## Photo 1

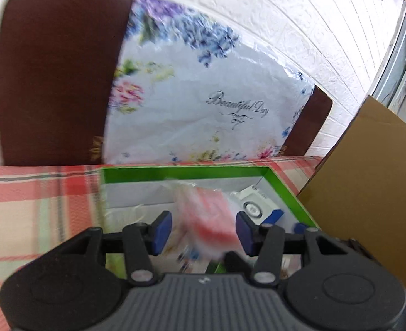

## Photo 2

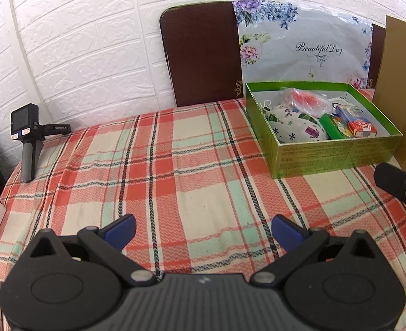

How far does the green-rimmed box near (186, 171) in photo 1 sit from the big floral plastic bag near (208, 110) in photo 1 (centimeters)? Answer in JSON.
{"result_cm": 14.0}
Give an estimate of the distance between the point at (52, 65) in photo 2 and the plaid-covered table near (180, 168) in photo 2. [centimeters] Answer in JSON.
{"result_cm": 43.9}
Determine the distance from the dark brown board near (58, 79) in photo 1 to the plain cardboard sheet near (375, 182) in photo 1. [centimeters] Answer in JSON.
{"result_cm": 44.4}
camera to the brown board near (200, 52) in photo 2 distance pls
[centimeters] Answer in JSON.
{"result_cm": 43.0}
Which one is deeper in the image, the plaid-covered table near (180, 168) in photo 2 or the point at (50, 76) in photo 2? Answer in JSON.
{"result": "point at (50, 76) in photo 2"}
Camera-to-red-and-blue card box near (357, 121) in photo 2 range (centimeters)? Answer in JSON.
{"result_cm": 30.8}
